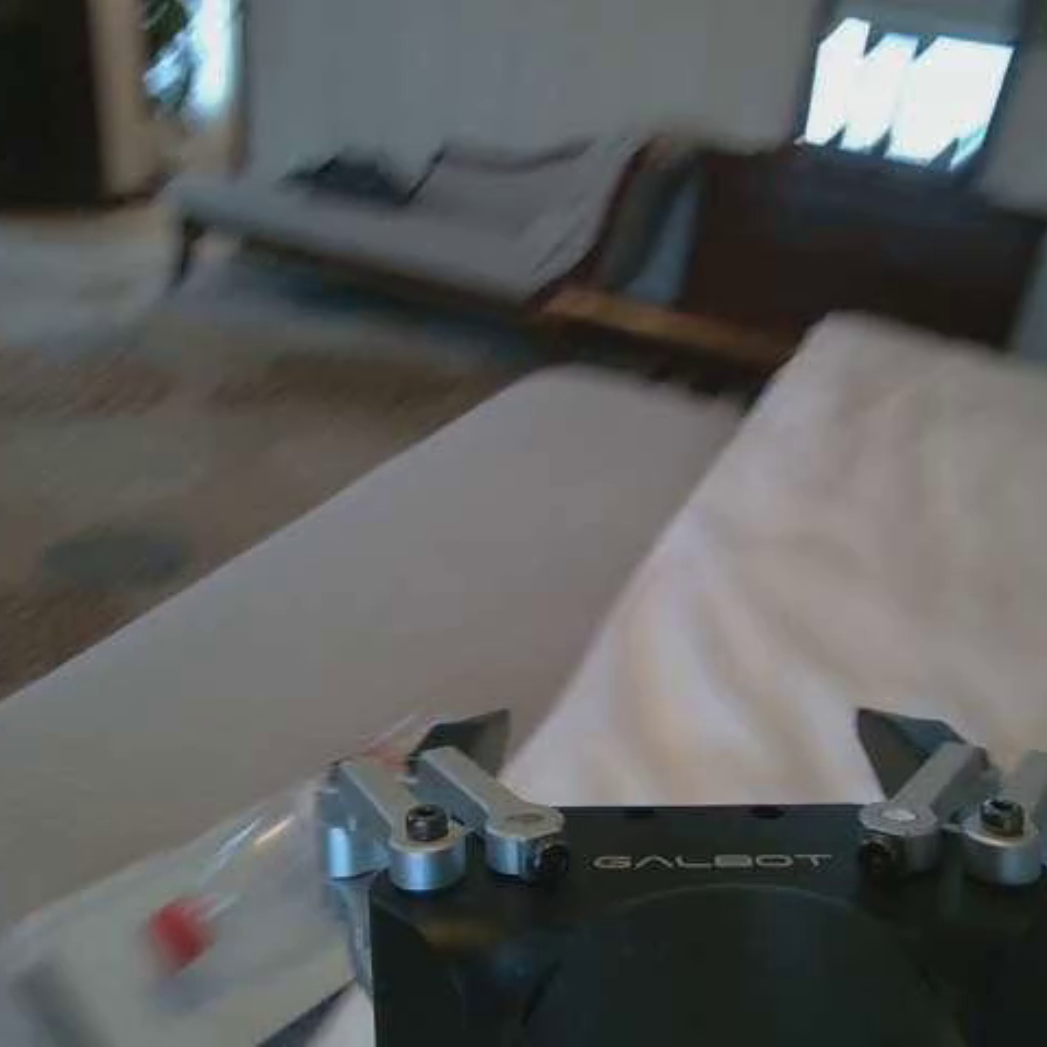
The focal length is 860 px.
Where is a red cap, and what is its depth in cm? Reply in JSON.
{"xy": [182, 932], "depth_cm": 43.5}
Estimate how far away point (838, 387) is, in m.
1.140
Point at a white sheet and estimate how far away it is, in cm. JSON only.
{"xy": [1013, 554], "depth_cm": 72.1}
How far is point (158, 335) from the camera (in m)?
2.618
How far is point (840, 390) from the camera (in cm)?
113.0
